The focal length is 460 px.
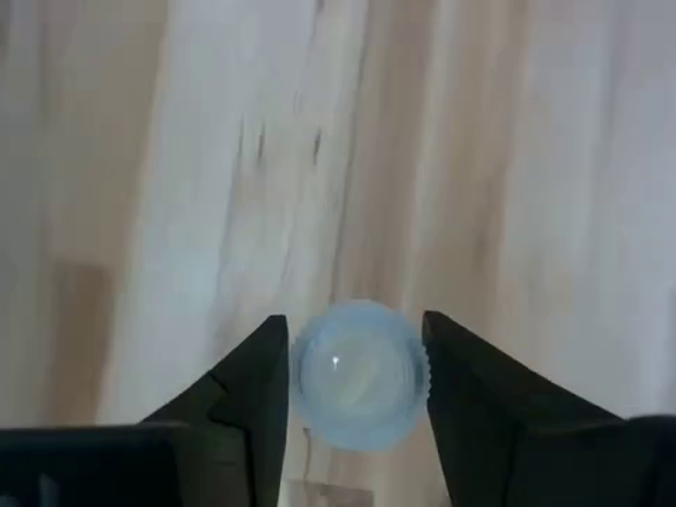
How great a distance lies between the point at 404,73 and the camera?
226 mm

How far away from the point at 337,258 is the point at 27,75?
0.174m

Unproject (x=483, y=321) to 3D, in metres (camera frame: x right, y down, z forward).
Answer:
(0.068, 0.032, 0.219)

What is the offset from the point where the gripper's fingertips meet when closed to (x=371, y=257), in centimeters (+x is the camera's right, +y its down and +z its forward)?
(1.3, -1.9, 10.7)

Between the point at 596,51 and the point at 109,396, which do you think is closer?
the point at 109,396

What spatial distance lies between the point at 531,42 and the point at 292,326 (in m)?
0.183

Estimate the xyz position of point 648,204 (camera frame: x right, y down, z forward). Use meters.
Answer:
(0.151, -0.024, 0.231)

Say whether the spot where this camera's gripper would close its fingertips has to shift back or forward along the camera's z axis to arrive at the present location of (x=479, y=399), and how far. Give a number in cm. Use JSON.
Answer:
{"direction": "back", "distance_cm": 3.6}

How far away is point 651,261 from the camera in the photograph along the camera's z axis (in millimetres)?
229

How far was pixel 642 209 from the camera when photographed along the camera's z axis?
0.231m

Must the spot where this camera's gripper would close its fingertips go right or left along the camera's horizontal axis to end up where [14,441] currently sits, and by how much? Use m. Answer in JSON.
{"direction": "left", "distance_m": 0.028}

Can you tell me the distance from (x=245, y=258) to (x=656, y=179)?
0.669 feet

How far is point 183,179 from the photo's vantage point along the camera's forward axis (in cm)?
21.2

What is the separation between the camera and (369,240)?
8.57 inches

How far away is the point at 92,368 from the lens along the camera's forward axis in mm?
201

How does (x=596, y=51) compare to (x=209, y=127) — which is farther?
(x=596, y=51)

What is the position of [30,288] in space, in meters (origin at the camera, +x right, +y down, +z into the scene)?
(-0.143, 0.016, 0.201)

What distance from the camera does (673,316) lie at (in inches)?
8.97

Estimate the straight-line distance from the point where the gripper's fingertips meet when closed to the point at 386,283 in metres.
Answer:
0.109

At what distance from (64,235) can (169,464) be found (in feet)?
0.672

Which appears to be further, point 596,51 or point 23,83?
point 596,51

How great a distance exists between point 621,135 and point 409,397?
204 mm

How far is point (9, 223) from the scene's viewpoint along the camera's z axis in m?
0.203

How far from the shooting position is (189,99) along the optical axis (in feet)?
0.707

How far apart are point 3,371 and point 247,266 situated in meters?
0.122
